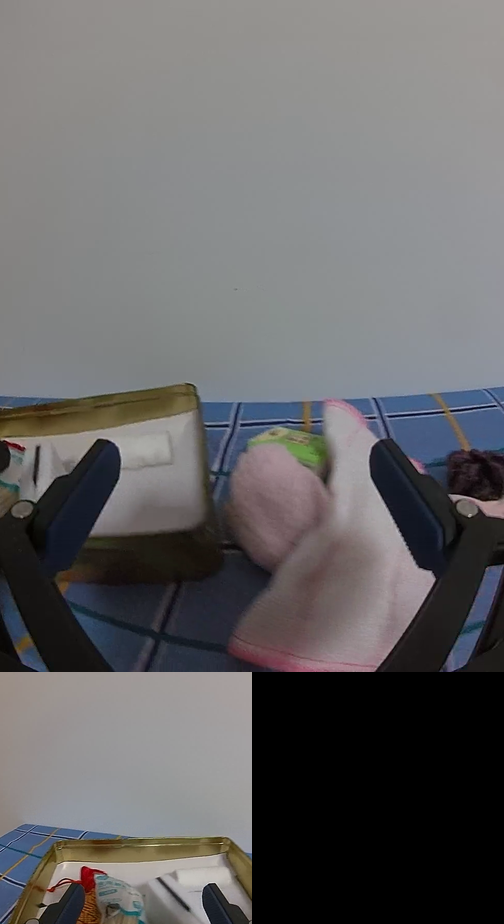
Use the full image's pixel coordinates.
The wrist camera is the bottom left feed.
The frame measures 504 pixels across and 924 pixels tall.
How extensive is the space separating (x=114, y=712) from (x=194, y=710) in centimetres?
13.7

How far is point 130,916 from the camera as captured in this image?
0.135 metres

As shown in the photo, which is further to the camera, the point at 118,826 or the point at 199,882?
the point at 118,826

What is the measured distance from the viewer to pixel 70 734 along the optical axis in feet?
1.176

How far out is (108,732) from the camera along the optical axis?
13.12 inches

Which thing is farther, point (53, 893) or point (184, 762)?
point (184, 762)

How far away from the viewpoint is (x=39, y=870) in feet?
0.678

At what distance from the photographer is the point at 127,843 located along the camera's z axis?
0.278 metres

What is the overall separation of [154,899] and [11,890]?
0.714 ft

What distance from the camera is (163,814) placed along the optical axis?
0.340 metres

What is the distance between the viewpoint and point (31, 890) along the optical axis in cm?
17.6

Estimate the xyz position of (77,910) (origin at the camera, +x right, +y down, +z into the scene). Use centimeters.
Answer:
(-2.7, 5.8, 8.5)

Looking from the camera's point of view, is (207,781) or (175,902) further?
(207,781)

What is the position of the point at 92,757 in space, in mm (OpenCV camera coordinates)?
(-65, -79, 357)

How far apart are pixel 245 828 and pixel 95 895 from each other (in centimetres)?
28.2

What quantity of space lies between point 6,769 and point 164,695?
1.412 feet

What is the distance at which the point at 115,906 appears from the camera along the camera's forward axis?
14.5cm
